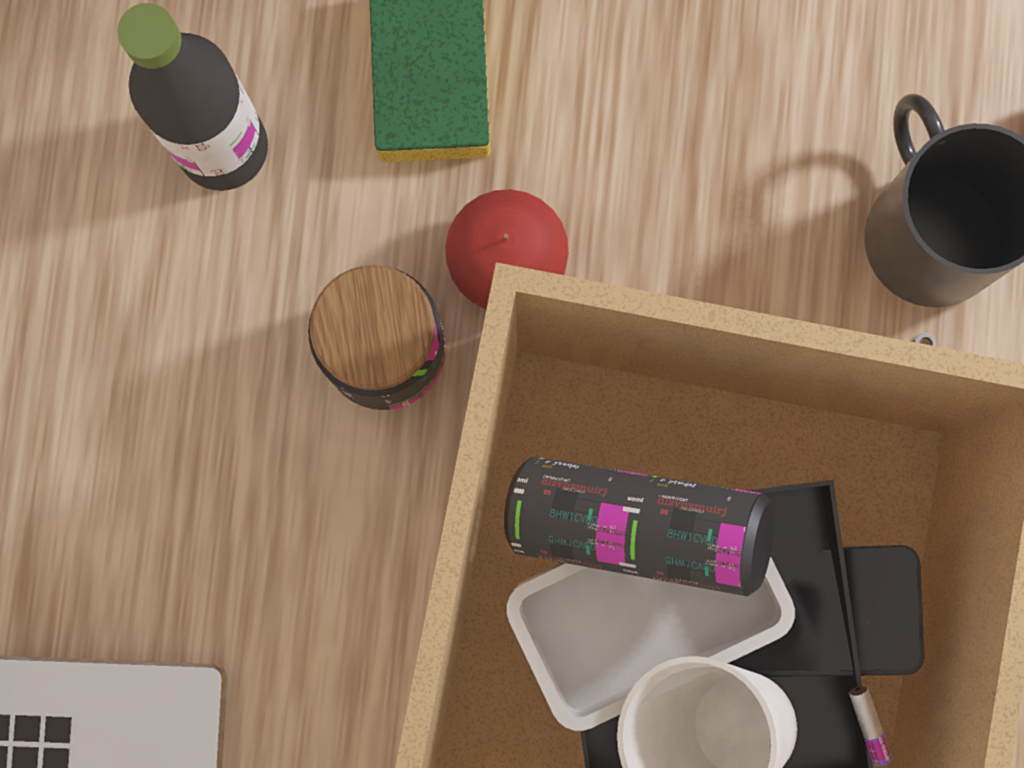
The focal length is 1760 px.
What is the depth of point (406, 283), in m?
1.027
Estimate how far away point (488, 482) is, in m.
1.053
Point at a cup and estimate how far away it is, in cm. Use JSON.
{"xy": [706, 720], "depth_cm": 98.0}
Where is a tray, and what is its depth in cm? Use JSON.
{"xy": [632, 633], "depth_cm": 95.7}
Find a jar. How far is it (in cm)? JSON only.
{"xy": [377, 337], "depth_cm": 102.3}
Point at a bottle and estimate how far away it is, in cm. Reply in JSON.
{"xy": [192, 100], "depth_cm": 97.6}
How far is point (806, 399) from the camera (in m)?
1.082
